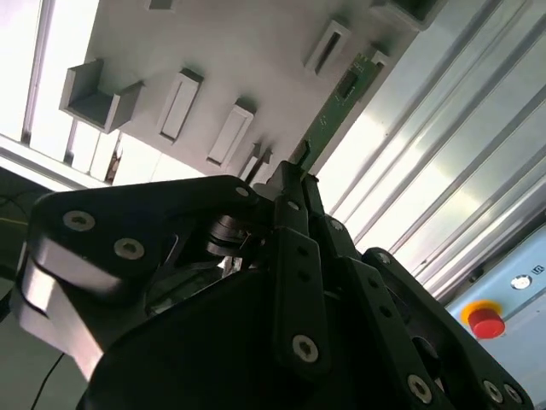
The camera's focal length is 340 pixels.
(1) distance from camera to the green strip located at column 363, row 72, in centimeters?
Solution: 15.7 centimeters
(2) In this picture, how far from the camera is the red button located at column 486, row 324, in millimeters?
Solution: 312 millimeters
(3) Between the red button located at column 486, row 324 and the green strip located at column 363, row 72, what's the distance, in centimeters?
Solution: 28.2 centimeters
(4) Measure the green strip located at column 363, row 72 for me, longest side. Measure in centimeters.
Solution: 5.7 centimeters
